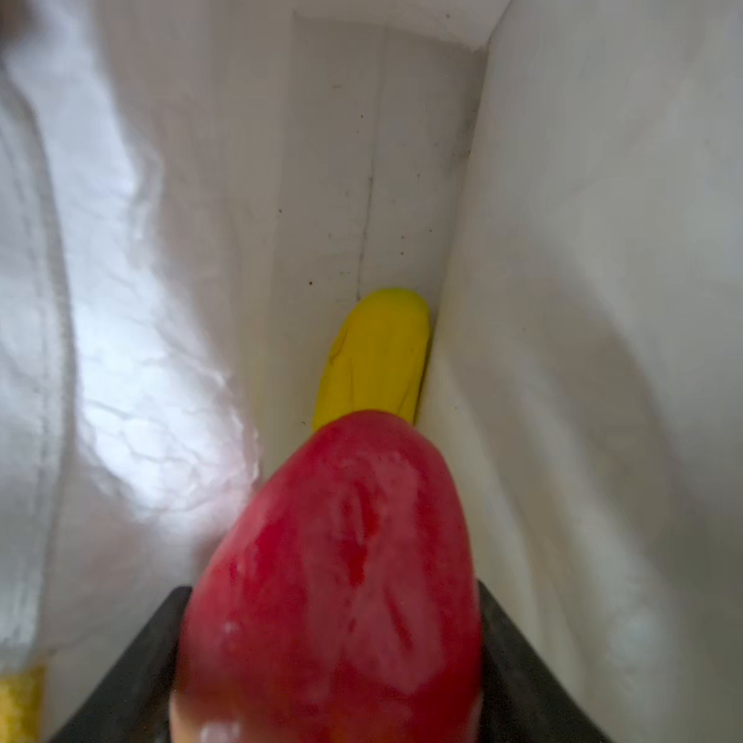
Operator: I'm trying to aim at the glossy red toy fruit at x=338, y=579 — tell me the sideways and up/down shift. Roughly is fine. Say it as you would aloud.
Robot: Right zero centimetres / up two centimetres.
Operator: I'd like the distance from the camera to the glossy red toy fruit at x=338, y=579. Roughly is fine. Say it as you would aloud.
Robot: Seven centimetres.
